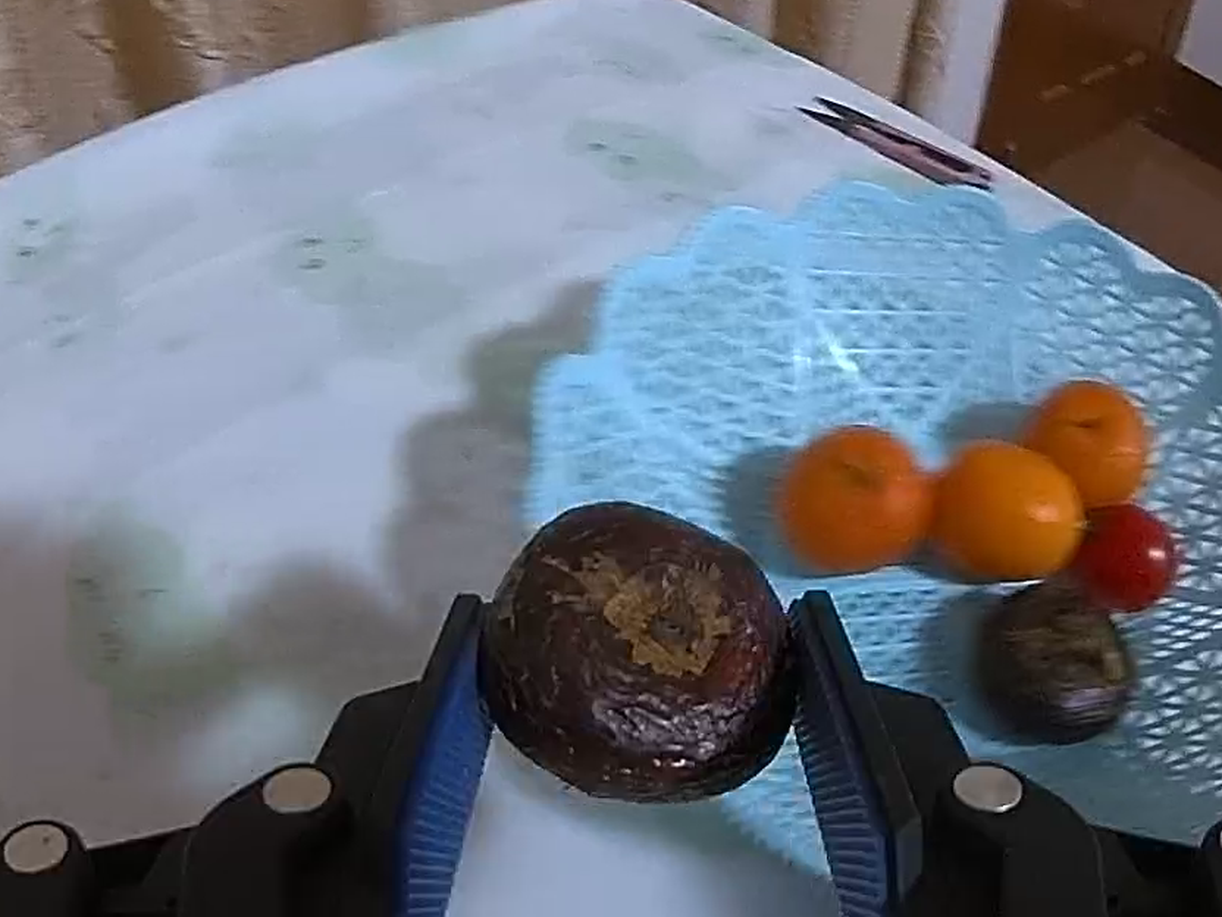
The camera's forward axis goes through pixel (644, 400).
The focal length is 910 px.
What are the camera-frame x, y, z coordinates of the small dark clip, in millimeters? The axes are x right, y down, z forward. Answer: (117, -114, 397)
